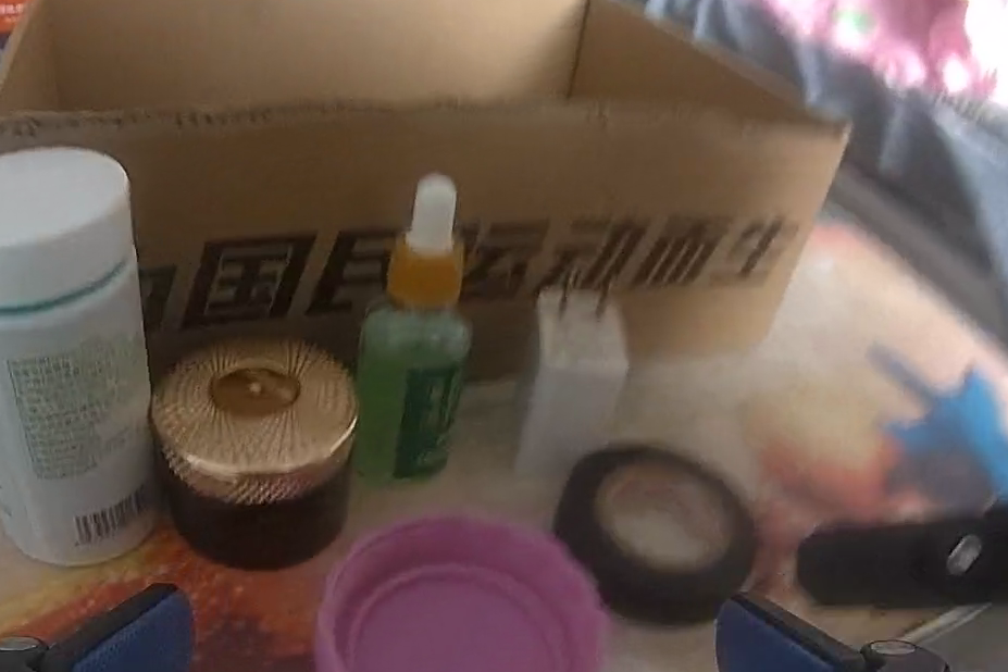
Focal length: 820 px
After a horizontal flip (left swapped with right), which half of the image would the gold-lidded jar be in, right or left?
Right
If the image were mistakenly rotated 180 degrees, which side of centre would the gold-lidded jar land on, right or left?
Right
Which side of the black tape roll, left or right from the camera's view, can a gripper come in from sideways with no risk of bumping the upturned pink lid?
Right
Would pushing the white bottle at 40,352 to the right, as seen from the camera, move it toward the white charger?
Yes
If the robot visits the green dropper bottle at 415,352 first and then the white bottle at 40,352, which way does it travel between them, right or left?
Left
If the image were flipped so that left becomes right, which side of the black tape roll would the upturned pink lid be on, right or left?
Right
